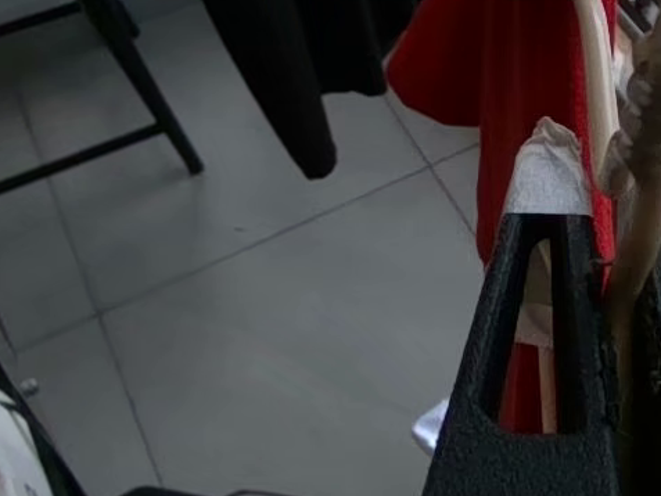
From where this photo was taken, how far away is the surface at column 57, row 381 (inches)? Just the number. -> 64.3
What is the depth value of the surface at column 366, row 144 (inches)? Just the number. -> 68.3
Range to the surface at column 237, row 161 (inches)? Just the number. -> 70.4
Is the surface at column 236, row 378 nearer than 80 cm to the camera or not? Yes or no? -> no
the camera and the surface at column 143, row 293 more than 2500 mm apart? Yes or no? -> no
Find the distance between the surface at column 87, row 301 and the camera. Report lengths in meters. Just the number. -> 1.707
